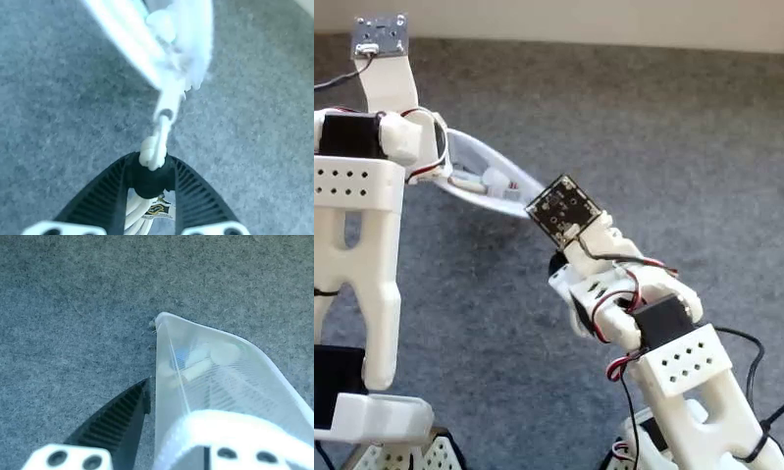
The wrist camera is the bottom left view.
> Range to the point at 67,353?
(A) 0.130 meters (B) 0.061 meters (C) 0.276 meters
C
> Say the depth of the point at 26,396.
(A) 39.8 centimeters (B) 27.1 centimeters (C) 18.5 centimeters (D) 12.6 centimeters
B
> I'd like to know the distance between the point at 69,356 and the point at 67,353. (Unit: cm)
0.5 centimeters.
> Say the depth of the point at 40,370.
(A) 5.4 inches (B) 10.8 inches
B
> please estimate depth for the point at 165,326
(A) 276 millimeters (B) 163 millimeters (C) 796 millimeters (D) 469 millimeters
A
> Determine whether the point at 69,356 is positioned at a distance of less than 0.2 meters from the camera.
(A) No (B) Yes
A
